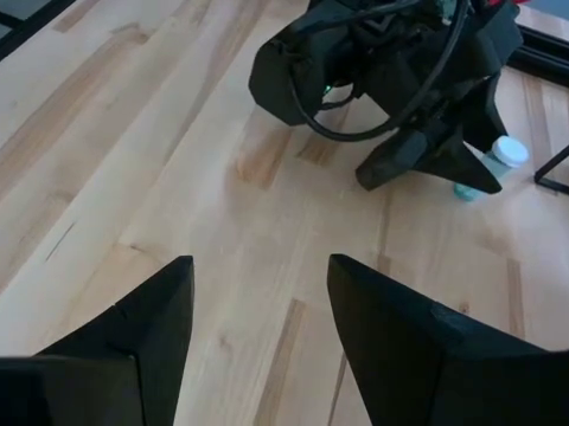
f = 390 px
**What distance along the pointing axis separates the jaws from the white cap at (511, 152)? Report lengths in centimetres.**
About 20.6 centimetres, forward only.

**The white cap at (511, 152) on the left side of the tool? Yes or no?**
no

